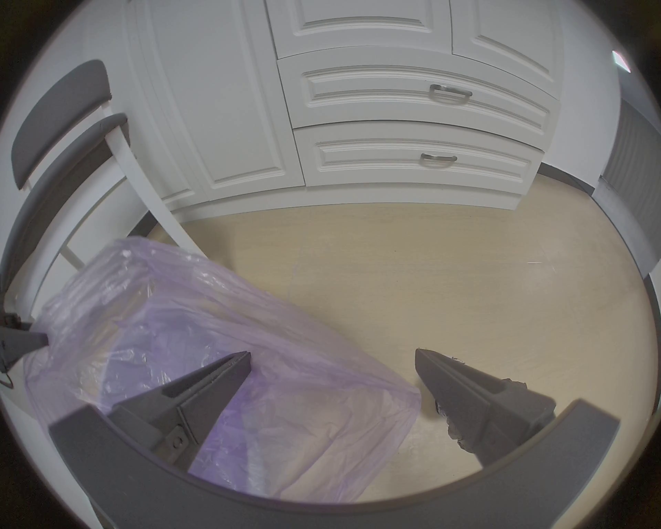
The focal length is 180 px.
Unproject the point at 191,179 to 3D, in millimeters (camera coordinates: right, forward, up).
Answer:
(-512, 516, 315)

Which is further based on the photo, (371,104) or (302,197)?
(302,197)

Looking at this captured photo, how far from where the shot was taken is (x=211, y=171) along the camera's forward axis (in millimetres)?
497

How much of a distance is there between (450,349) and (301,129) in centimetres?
60.8

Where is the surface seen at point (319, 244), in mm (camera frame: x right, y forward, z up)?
(-28, 492, 58)

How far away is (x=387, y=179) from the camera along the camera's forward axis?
0.489 meters

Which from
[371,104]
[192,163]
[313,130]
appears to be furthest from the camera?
[192,163]

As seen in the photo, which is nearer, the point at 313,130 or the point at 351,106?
the point at 351,106

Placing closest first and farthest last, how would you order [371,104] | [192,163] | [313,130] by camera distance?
[371,104], [313,130], [192,163]

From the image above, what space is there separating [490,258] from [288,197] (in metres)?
0.648

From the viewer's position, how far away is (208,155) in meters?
0.448

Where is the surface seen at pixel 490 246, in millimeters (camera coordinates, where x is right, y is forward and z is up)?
(462, 405, 53)

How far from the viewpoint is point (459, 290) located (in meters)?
0.349

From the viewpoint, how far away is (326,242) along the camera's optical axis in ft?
1.614

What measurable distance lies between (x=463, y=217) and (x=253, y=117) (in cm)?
68.9

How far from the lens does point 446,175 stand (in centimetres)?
44.3

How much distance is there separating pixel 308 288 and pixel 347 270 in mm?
101

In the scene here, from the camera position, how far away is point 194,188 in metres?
0.548

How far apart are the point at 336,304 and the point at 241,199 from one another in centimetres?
52.5

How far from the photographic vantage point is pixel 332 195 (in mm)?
569

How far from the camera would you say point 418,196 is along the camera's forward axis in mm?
528

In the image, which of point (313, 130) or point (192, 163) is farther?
point (192, 163)

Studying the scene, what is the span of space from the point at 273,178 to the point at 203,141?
0.262m
